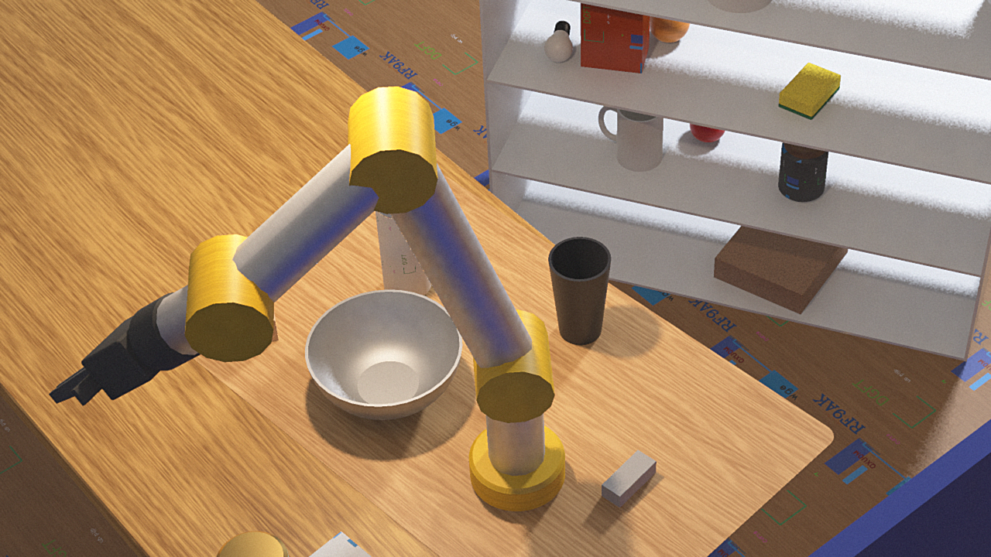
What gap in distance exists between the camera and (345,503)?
1.931 m

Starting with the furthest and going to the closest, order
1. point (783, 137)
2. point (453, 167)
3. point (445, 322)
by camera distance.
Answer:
1. point (783, 137)
2. point (453, 167)
3. point (445, 322)

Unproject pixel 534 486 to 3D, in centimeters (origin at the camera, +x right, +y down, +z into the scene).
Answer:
(3.8, 20.3, 189.2)

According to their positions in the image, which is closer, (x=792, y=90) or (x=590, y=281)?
(x=590, y=281)

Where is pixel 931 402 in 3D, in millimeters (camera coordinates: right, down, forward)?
(688, 196, 3049)

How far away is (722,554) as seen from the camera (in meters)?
2.861

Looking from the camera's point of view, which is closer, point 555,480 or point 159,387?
point 555,480

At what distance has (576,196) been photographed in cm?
340.3

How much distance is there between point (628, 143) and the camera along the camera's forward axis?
3.124 meters

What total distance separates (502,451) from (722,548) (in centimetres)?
106.8

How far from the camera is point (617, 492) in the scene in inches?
74.95

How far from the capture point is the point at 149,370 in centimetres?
168.3

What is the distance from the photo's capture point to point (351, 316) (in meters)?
2.050

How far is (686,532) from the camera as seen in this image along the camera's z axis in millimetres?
1889

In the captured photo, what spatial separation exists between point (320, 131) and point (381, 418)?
49.1 cm

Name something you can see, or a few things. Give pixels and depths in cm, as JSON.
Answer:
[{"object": "bowl", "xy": [384, 353], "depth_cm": 206.0}, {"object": "cup", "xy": [580, 287], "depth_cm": 198.9}]

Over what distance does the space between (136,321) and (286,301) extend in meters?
0.463

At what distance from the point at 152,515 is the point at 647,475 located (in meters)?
0.496
